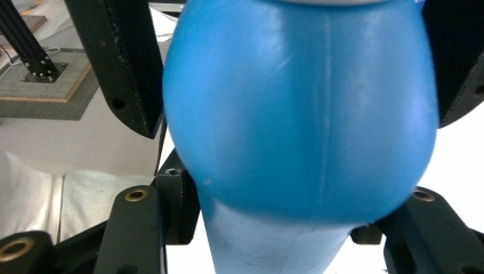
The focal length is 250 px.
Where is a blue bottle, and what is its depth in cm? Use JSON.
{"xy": [299, 86], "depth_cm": 4.7}
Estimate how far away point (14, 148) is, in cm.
104.1
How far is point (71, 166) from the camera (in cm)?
100.0
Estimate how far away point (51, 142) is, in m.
1.068
